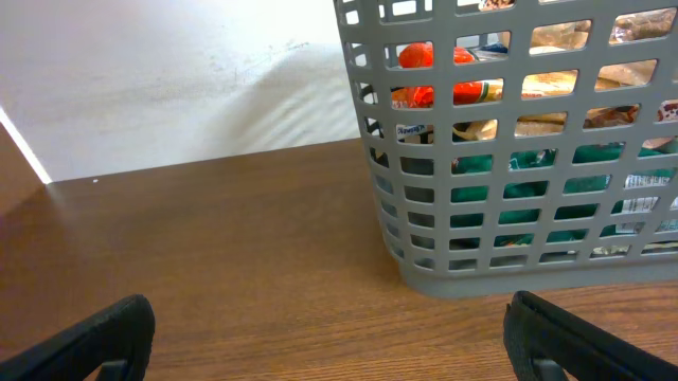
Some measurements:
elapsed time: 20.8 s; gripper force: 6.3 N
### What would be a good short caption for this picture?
Filled basket on a wooden surface

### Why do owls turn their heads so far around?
Their eyes are fixed in their sockets, so they have to turn their heads to look around.

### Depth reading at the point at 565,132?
18.5 centimeters

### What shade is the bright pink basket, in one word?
Gray

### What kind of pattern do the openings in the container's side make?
A grid of rounded rectangular holes

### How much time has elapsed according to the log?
20.8 seconds

